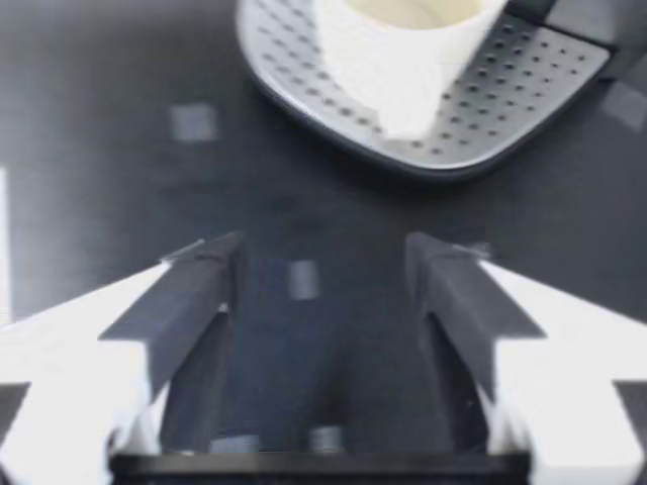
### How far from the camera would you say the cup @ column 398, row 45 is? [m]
0.223

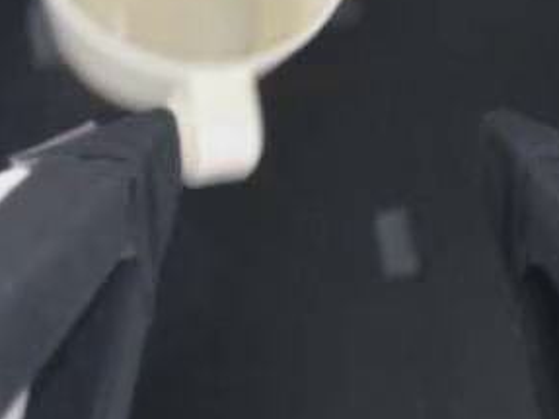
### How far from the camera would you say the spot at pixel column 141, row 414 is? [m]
0.353

